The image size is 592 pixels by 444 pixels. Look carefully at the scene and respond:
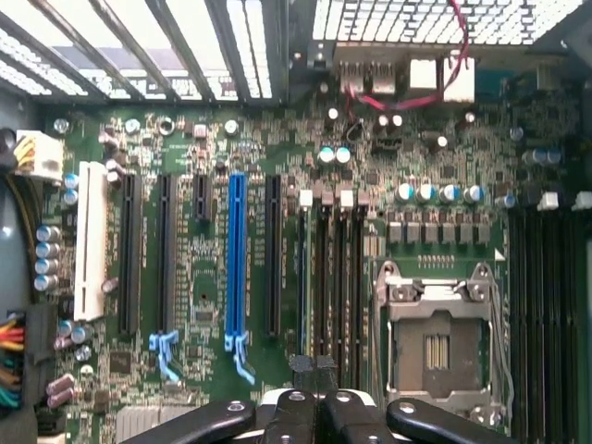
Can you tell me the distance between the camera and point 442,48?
7.34 inches

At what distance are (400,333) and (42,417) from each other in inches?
8.27

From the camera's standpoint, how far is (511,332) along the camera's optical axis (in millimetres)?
215

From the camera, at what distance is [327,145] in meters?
0.22

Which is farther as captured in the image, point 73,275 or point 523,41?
point 73,275

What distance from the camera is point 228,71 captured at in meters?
0.17

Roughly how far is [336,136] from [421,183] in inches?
2.30

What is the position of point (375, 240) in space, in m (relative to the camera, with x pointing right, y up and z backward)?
(0.047, -0.009, -0.217)

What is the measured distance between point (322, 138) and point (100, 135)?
0.419 feet

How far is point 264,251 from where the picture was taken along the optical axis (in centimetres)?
21.4

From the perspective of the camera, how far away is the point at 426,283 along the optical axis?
0.696 ft

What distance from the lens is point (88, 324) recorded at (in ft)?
0.69

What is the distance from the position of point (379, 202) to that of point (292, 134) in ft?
0.22

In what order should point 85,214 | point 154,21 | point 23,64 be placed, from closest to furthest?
1. point 154,21
2. point 23,64
3. point 85,214

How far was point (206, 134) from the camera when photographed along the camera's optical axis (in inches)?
8.57

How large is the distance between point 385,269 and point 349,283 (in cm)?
2.3

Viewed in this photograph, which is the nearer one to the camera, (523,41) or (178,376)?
(523,41)

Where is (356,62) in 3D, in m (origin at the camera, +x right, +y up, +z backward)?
(0.034, 0.092, -0.203)

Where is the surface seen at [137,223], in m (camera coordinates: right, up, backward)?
(-0.091, 0.002, -0.210)

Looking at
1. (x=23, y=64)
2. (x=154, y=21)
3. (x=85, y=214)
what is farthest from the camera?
(x=85, y=214)

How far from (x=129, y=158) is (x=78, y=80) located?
0.156 feet

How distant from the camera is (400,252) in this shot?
216 mm
